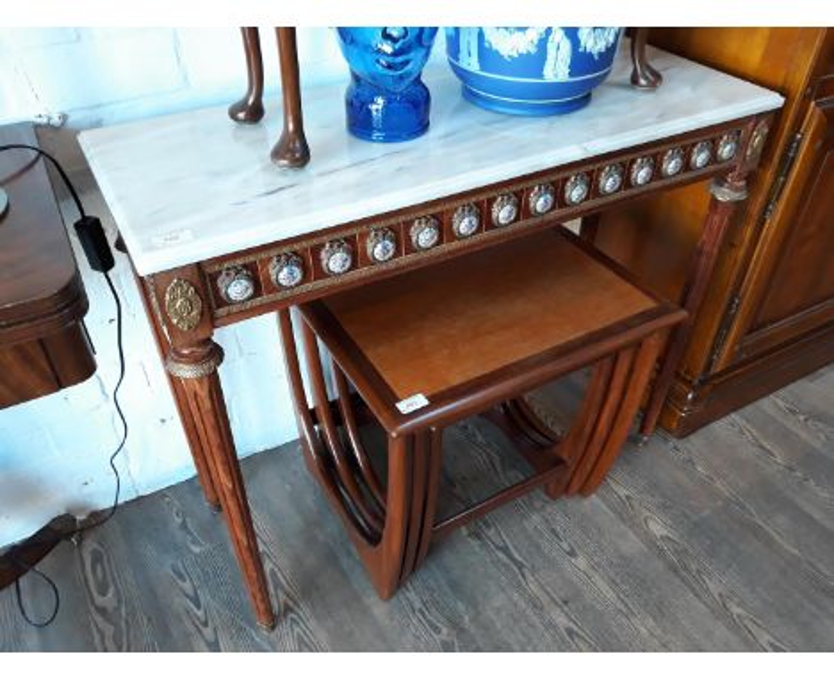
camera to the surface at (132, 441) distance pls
~1681 millimetres

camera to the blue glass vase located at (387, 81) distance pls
~1220 millimetres

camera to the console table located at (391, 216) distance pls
~1176 millimetres

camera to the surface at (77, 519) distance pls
~1711 millimetres

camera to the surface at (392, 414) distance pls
~1244 millimetres

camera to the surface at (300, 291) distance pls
~1173 millimetres

